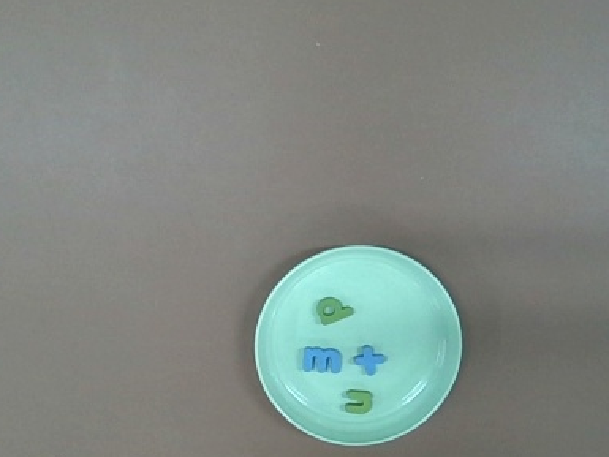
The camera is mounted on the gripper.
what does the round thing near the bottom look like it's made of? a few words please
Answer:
smooth, shiny plastic or ceramic
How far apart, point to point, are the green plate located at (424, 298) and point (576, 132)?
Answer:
217 mm
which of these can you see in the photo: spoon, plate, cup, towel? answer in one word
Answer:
plate
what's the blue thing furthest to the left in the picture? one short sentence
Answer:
it's a small blue letter m.
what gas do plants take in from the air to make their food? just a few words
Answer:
carbon dioxide
